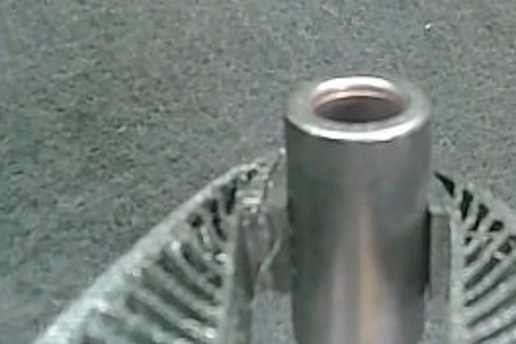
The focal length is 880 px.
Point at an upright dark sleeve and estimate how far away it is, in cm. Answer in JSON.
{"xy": [354, 243], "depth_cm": 11.7}
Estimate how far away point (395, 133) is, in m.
0.113
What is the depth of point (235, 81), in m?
0.190
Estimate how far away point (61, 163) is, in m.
0.178
